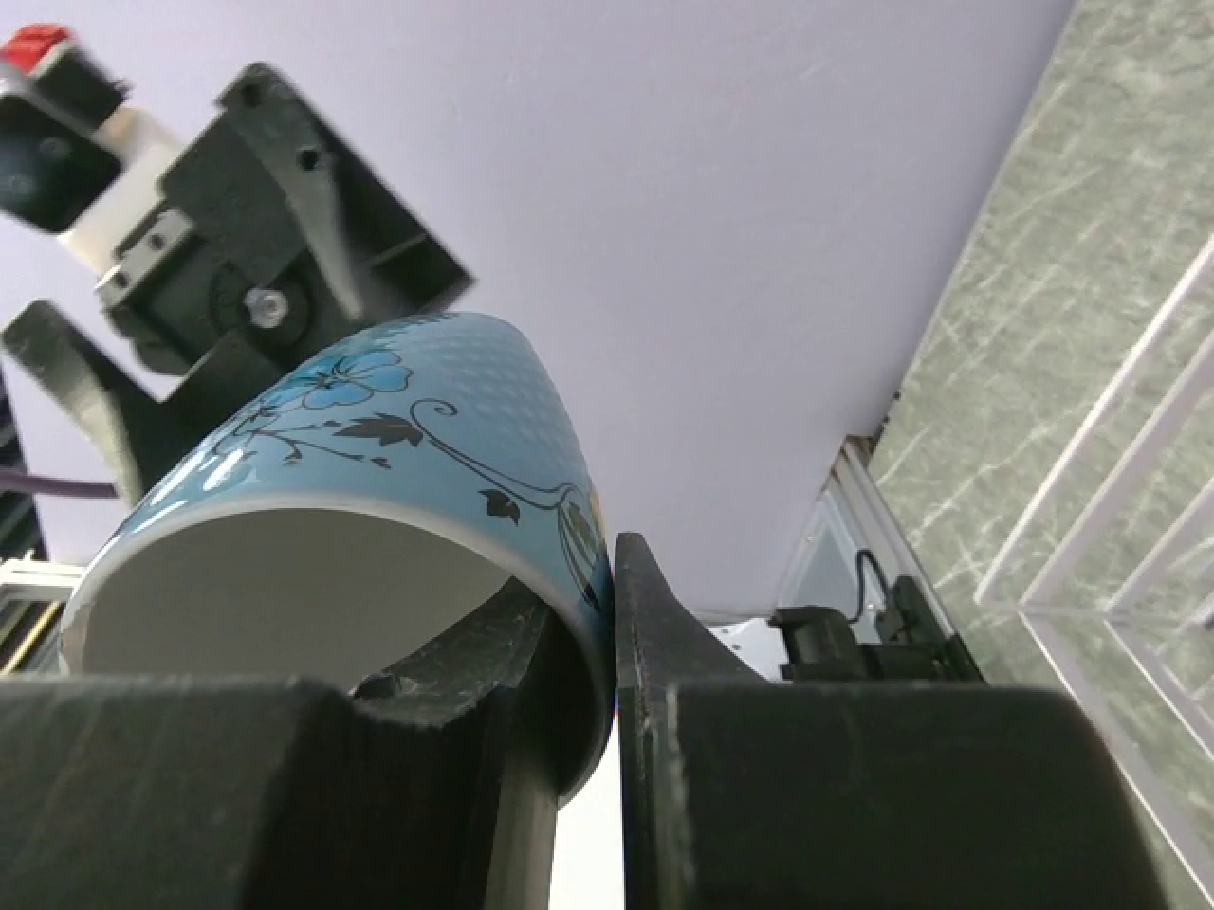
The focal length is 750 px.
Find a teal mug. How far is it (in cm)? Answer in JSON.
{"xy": [406, 474], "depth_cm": 10.4}
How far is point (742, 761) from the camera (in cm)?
3.1
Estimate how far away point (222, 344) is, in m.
0.277
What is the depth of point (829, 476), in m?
0.864
